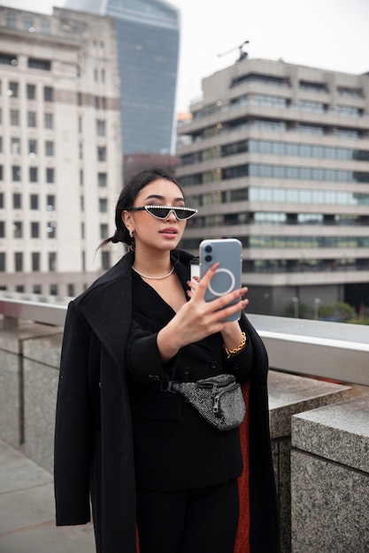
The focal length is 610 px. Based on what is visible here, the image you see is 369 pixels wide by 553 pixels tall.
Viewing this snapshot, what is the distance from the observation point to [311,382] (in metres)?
3.28

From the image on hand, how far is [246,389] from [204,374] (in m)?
0.27

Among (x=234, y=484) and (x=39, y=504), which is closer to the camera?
(x=234, y=484)

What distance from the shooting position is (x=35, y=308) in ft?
16.6

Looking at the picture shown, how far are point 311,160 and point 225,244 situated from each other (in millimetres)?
80318

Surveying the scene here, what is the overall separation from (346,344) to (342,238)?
253 ft

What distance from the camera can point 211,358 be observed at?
1.97 meters

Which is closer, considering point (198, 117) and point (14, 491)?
point (14, 491)

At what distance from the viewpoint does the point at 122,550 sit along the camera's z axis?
6.31 feet

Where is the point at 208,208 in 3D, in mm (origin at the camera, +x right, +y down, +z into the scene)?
(2982, -8559, 75688)

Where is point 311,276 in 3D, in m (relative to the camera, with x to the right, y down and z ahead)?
(15.33, 0.05, 72.94)

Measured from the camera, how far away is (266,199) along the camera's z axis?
247ft

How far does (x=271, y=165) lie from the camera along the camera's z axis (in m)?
77.9

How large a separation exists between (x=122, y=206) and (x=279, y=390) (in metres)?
1.54

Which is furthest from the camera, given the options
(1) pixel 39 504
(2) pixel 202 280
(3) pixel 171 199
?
(1) pixel 39 504

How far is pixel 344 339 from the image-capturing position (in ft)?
9.04

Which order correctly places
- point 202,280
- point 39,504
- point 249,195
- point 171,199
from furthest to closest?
1. point 249,195
2. point 39,504
3. point 171,199
4. point 202,280

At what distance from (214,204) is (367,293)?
22458 mm

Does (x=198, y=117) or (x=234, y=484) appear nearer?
(x=234, y=484)

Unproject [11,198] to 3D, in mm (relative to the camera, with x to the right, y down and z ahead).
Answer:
(-22425, -10177, 78812)

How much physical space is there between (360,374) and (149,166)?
1.25 metres

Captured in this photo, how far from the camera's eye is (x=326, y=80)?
79.8 m

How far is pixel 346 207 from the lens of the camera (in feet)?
261
